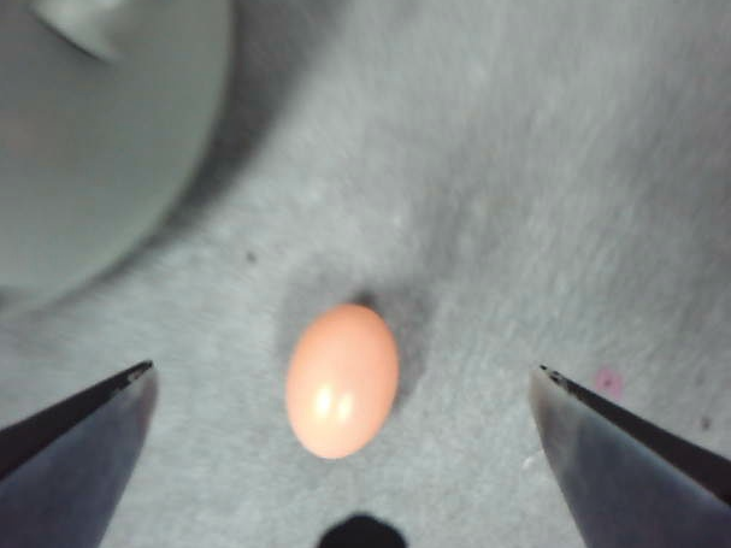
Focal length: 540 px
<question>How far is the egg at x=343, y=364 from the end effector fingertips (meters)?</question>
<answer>About 0.067 m straight-line.</answer>
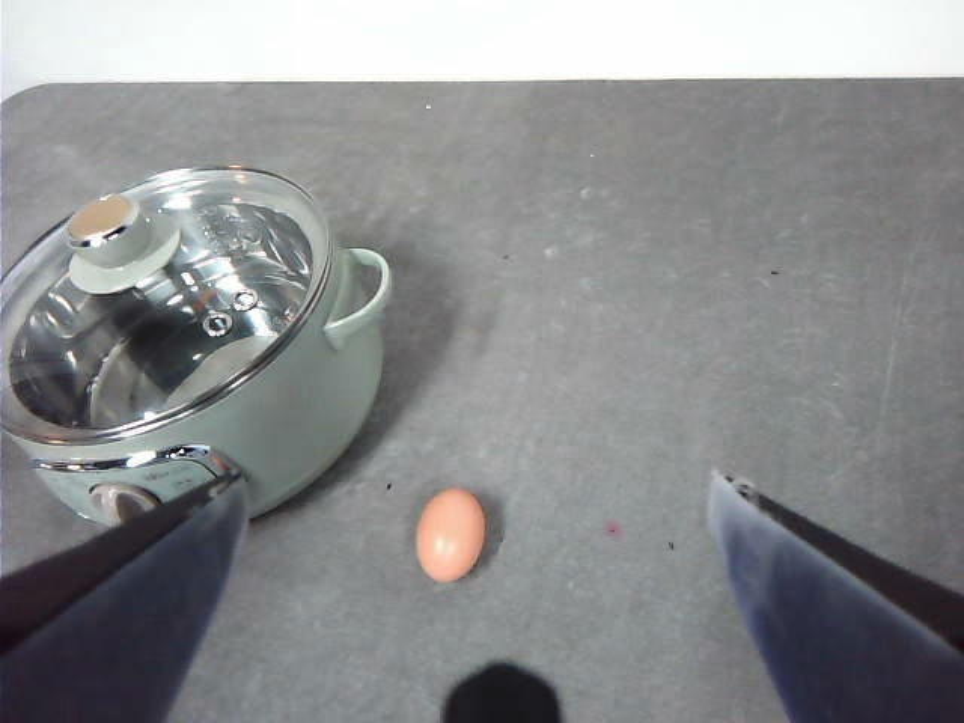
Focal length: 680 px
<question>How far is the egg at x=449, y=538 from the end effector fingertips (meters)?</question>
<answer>About 0.289 m straight-line.</answer>
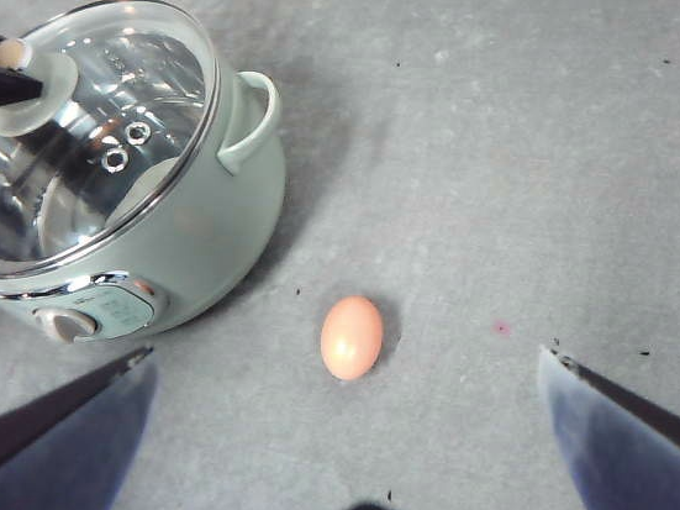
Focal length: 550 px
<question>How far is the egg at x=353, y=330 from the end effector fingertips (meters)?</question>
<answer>About 0.241 m straight-line.</answer>
